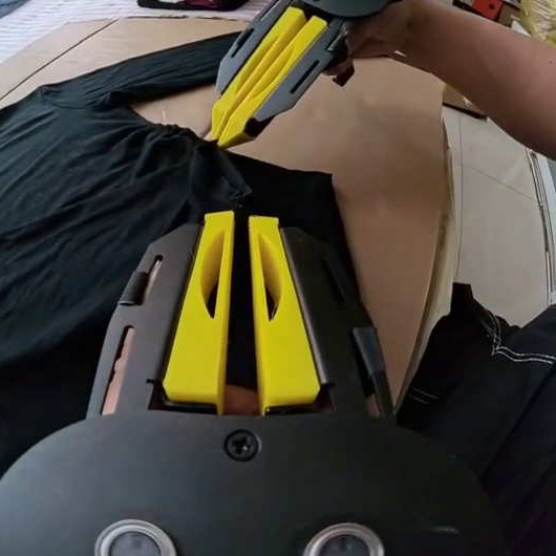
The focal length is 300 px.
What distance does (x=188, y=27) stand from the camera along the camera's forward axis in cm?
48.0

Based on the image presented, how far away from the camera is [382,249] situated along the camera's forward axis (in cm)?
29.4

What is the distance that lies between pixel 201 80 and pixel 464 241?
1.36 meters

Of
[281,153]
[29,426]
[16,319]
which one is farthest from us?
[281,153]

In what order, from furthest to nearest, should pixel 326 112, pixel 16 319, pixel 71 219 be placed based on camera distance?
1. pixel 326 112
2. pixel 71 219
3. pixel 16 319

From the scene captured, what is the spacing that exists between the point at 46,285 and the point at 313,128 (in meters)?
0.37

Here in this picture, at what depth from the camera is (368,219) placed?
1.003 ft

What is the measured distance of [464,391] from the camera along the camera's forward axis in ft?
0.87

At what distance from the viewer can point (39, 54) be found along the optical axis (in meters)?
0.48

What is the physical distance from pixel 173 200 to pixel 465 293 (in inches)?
13.20

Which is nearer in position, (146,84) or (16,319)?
(16,319)

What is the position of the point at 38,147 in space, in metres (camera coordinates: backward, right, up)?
(-0.318, -0.360, 0.183)

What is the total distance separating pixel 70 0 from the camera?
773 millimetres

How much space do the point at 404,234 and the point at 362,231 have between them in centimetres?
4.9

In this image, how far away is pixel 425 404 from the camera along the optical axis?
267 mm

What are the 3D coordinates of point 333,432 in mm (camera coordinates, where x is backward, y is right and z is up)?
(-58, 12, -32)

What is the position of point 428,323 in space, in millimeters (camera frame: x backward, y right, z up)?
(-272, 145, -48)

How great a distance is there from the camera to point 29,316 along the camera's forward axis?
8.92 inches

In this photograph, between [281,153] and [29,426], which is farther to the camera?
[281,153]

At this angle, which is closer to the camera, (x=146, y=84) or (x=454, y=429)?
(x=454, y=429)

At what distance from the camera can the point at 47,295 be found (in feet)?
0.78

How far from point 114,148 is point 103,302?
0.678 feet

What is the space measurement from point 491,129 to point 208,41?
2.14 m
